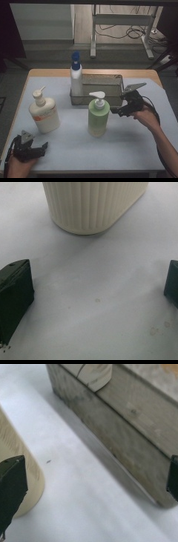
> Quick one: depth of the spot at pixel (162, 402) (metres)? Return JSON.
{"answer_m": 0.264}
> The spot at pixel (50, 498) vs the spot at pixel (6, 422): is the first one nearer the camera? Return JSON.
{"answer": false}
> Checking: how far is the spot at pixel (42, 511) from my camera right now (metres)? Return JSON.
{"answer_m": 0.185}
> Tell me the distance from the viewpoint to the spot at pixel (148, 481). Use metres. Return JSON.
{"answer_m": 0.172}
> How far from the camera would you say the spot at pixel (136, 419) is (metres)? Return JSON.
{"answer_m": 0.248}
